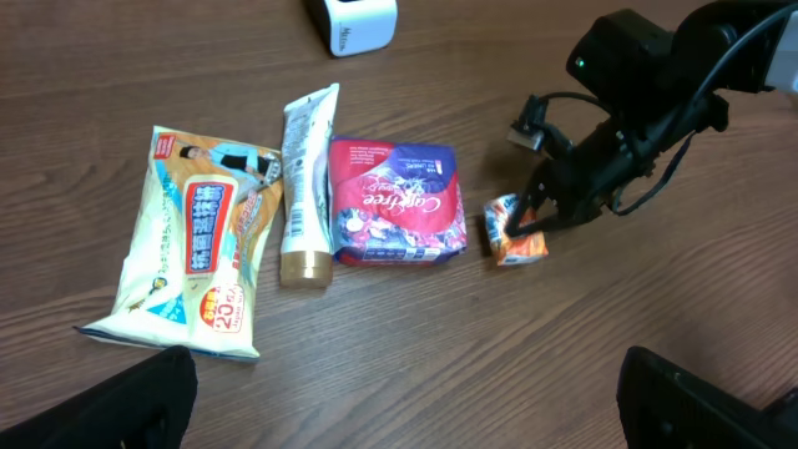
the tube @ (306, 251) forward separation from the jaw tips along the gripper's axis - 24.1 cm
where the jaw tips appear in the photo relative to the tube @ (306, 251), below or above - Below
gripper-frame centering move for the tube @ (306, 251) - Left: 8.3 cm, then down: 10.6 cm
